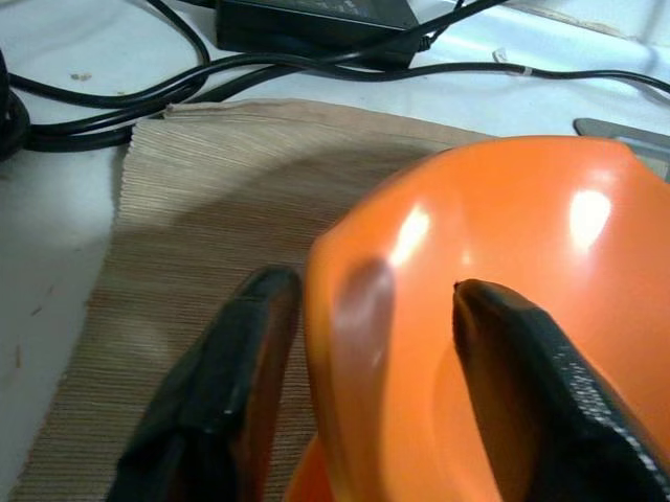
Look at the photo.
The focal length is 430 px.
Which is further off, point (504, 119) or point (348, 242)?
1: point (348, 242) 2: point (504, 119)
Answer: 2: point (504, 119)
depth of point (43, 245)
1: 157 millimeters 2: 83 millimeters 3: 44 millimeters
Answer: 1: 157 millimeters
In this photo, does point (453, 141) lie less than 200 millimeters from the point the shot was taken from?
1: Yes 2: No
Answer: 2: No
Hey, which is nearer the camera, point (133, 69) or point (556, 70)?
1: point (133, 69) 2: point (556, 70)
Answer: 1: point (133, 69)
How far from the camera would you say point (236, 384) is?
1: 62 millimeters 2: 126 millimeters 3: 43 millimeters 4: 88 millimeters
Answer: 1: 62 millimeters
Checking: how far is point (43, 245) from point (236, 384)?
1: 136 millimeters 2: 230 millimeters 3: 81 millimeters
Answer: 1: 136 millimeters
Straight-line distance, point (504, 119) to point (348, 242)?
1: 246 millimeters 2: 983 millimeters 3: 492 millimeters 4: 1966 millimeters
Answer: 1: 246 millimeters
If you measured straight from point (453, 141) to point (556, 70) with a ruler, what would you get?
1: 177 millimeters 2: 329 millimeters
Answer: 1: 177 millimeters
